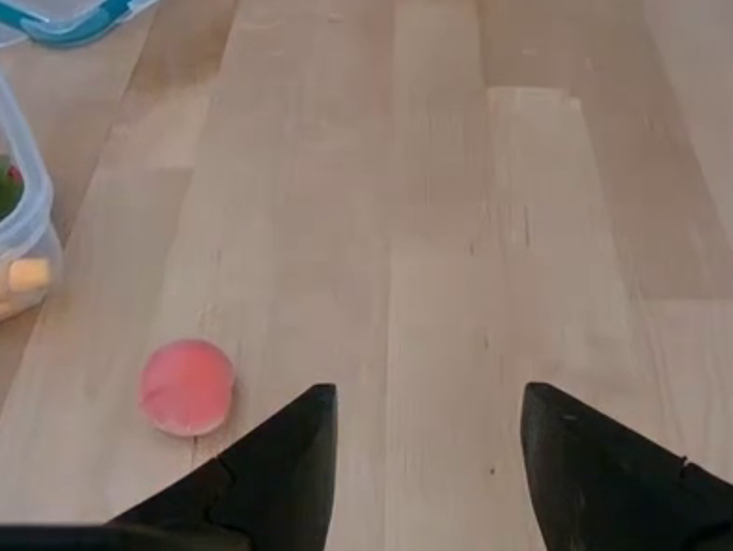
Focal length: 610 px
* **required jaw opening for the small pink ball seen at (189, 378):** 0.030 m
